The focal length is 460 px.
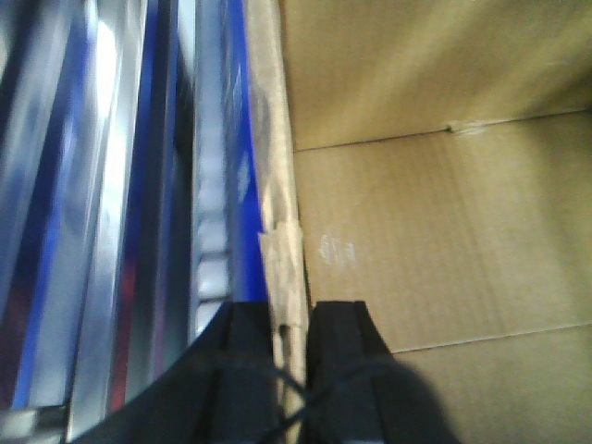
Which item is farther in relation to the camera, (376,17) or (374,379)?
(376,17)

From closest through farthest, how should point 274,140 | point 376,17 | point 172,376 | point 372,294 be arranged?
point 172,376 < point 274,140 < point 376,17 < point 372,294

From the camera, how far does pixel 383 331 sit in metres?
0.295

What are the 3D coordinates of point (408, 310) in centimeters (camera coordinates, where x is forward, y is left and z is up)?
(29.5, -8.0, -7.0)

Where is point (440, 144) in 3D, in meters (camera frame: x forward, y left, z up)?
(0.341, -0.116, 0.042)

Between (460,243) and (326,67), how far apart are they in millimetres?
151

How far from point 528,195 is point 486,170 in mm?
33

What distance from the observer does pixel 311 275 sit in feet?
1.024

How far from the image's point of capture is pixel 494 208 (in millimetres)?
324

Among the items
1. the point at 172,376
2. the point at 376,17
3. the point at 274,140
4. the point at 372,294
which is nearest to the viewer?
the point at 172,376

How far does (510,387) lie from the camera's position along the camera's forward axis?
278 mm

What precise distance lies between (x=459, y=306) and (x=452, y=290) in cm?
1.0

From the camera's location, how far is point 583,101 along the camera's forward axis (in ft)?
1.122

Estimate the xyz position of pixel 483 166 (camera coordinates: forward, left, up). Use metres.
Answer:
(0.339, -0.146, 0.026)

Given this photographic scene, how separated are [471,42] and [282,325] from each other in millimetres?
231

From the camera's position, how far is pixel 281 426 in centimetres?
7.0

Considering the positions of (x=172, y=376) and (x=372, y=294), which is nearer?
(x=172, y=376)

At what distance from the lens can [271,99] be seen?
111 mm

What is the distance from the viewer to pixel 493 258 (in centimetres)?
30.7

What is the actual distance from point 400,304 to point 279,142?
0.720 feet

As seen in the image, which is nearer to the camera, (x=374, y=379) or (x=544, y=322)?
(x=374, y=379)

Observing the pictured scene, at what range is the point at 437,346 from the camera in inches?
11.31

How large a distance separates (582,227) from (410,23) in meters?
0.191
